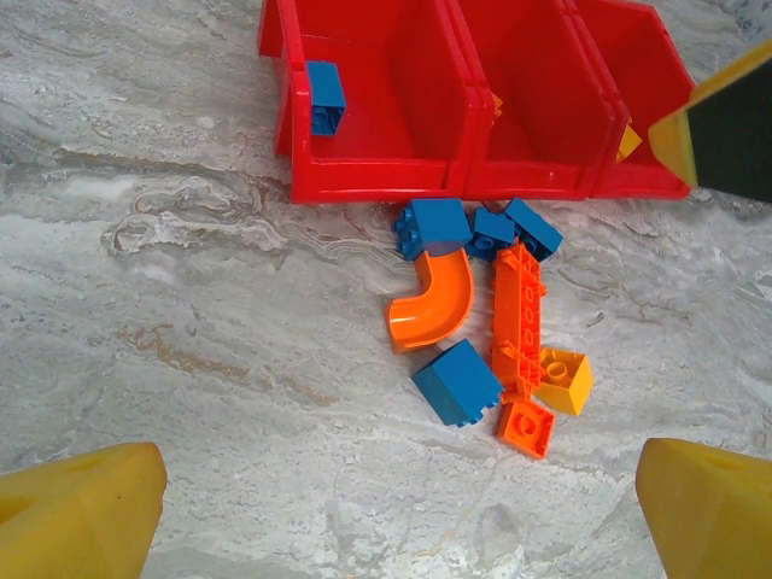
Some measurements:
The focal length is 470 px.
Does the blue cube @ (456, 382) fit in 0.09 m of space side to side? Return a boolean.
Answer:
True
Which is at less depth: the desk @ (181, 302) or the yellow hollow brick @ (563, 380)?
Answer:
The desk
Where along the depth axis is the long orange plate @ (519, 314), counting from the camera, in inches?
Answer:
12.1 in
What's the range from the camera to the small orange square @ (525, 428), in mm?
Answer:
309 mm
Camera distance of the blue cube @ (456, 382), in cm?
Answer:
27.8 cm
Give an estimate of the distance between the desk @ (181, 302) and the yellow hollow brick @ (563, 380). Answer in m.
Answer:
0.244 m
